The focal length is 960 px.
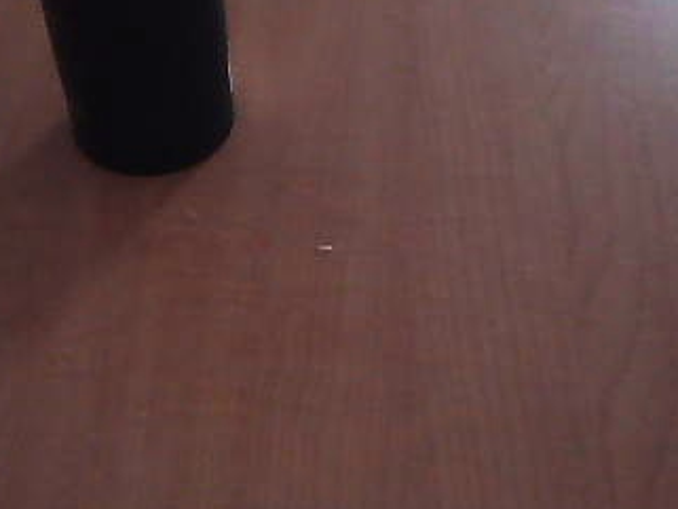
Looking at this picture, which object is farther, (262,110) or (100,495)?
(262,110)

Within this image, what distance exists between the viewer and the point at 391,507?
0.867 ft

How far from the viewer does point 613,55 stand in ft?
1.33

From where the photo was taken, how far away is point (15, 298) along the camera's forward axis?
12.59 inches

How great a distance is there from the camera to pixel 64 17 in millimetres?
318

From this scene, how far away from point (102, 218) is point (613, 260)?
179mm

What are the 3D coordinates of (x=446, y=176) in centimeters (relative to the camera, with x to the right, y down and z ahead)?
(3.9, -2.9, 35.8)

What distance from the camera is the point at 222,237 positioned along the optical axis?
13.32 inches

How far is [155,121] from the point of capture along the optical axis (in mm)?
345

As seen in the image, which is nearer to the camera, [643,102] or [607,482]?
[607,482]

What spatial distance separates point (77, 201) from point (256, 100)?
0.286 feet

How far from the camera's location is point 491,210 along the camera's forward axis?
34.5cm

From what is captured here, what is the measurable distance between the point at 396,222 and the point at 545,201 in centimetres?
5.4

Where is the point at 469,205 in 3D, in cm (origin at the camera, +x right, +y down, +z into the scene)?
(4.6, -1.7, 34.7)

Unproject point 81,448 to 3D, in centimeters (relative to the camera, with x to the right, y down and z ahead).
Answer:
(-7.6, 5.8, 27.8)

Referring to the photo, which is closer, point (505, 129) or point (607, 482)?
point (607, 482)

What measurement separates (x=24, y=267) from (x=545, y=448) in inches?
7.25

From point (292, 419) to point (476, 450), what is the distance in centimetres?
5.4

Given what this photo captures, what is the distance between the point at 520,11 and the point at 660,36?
58mm

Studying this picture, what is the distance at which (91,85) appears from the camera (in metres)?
0.34

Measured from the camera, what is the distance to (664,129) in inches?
14.68
